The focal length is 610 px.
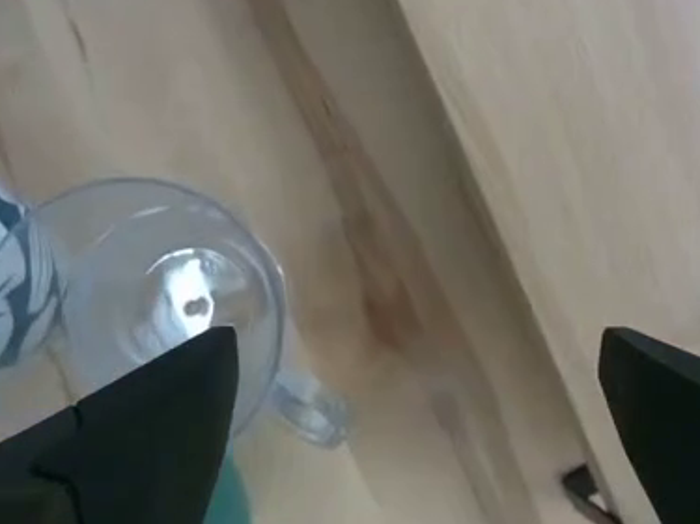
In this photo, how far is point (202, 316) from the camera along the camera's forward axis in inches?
9.10

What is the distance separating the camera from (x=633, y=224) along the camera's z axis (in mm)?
190

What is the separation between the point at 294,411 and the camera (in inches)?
9.14

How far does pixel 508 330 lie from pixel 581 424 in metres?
0.052

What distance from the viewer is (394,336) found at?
233 mm

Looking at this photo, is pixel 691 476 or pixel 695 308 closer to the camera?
pixel 691 476

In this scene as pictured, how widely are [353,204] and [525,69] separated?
79 millimetres

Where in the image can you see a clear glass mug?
[187,297]

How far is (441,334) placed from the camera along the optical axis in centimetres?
23.4

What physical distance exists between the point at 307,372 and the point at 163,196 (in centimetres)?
8.5

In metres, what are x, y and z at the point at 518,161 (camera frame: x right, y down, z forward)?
(0.053, -0.032, 0.190)

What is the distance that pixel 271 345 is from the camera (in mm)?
232

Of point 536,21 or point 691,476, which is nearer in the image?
point 691,476

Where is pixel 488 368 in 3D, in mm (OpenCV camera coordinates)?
(54, 41, 234)

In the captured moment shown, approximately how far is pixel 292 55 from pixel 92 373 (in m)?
0.141

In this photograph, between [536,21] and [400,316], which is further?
[400,316]

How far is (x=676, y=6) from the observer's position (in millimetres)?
191

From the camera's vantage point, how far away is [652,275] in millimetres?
190
